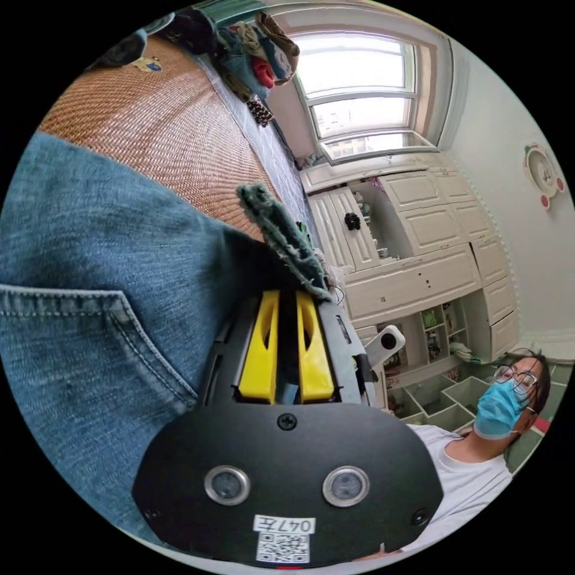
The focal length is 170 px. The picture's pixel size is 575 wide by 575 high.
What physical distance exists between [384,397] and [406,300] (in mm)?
1406

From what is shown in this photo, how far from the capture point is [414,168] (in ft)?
6.83

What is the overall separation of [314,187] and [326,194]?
24.1 cm

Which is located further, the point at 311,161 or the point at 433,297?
the point at 311,161

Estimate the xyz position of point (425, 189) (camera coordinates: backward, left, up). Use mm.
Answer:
(-2041, -2395, 1803)

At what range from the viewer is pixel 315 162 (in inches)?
109.04

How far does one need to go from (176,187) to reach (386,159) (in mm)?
3696

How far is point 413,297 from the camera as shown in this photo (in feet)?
6.51

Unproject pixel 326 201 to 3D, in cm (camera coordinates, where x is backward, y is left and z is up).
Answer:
(-258.2, -62.3, 153.4)

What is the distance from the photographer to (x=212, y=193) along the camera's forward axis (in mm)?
257

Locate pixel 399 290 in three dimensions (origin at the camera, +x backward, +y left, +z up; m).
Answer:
(-2.060, -1.529, 0.021)

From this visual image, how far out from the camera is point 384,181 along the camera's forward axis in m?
2.29

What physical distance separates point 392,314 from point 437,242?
1376 mm

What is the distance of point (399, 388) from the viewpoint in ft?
7.43

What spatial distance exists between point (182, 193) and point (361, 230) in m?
2.62

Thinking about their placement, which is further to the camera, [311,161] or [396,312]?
[311,161]

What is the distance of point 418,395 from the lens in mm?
2137

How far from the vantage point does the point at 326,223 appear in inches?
99.16

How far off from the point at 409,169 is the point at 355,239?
6.313 feet

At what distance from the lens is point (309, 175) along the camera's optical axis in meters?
2.70
